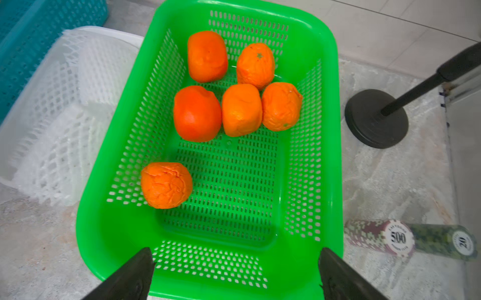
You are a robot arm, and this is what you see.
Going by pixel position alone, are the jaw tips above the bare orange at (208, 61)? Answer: no
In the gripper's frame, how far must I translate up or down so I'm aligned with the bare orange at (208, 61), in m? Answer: up by 0.097
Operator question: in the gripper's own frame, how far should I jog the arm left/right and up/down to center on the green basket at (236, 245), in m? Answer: right by 0.003 / down by 0.132
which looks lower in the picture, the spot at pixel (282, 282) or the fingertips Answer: the spot at pixel (282, 282)
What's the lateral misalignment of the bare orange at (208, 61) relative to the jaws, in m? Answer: left by 0.043
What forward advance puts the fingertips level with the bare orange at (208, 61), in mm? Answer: 243
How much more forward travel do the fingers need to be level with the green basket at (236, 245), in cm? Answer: 10.9
